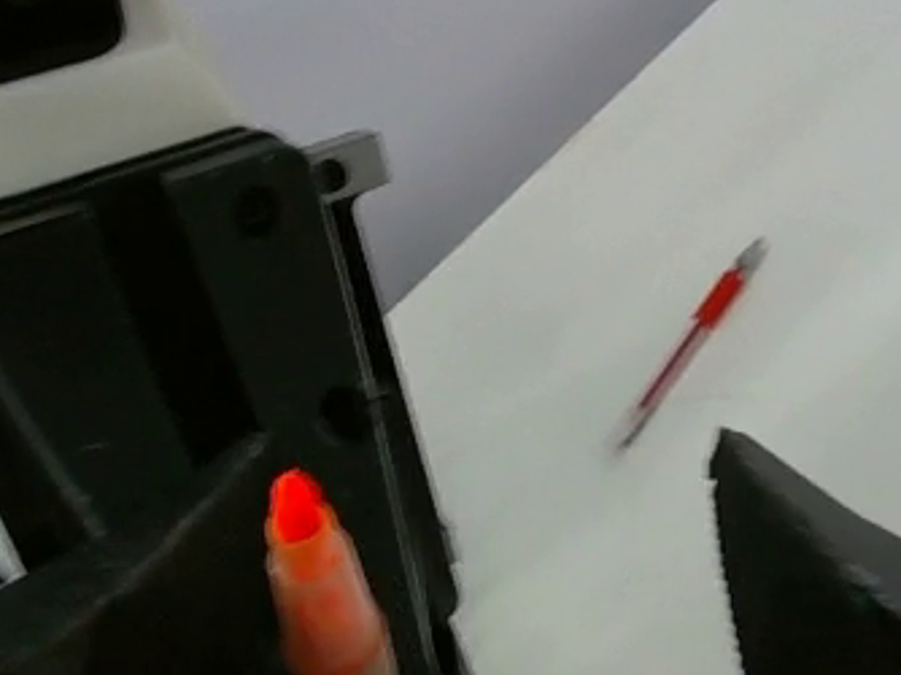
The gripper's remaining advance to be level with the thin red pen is 26.9 centimetres.
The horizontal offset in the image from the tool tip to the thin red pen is 11.4 centimetres to the right.
